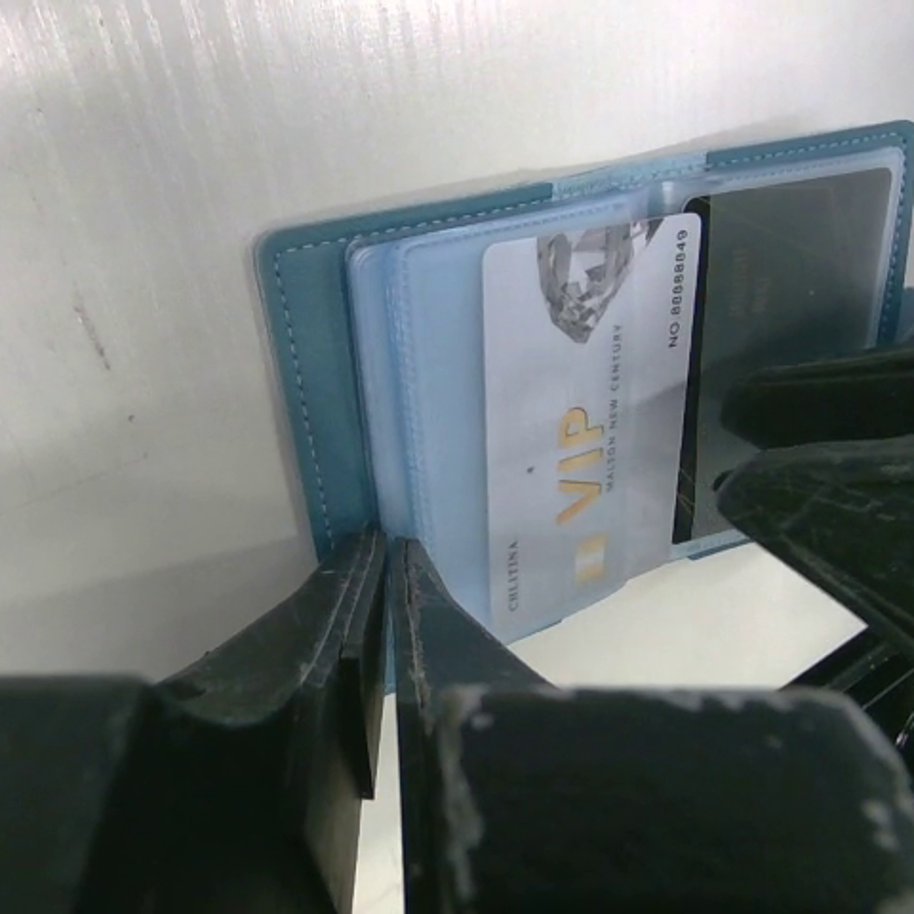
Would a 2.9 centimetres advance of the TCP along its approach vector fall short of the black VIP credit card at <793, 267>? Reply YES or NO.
YES
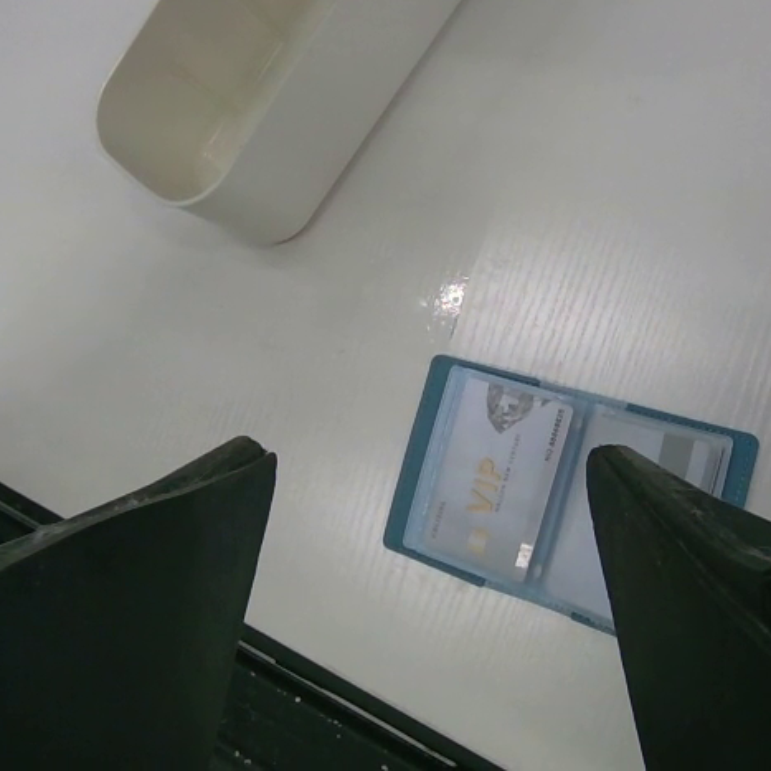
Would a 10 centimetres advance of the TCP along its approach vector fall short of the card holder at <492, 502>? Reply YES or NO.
NO
